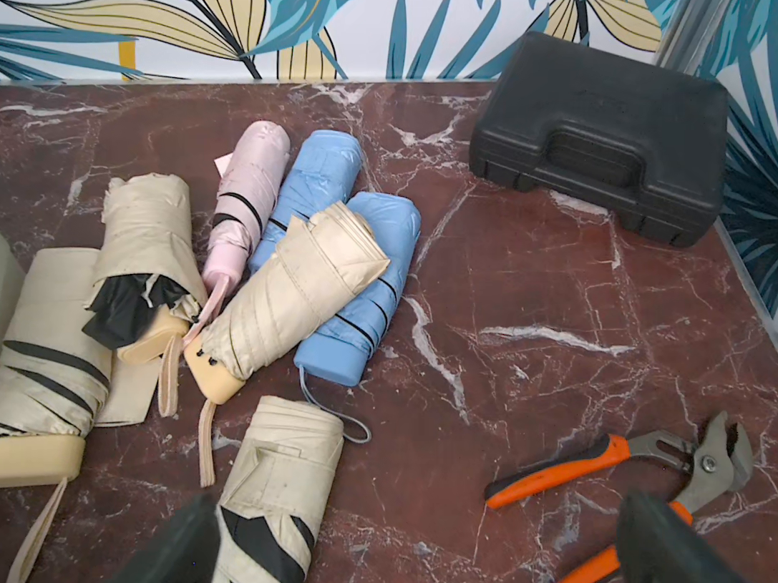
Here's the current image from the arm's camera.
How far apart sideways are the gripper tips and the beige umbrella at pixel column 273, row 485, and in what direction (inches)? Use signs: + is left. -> 3.8
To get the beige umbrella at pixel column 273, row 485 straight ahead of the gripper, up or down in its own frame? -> down
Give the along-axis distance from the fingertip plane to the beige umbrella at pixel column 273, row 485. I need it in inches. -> 5.7
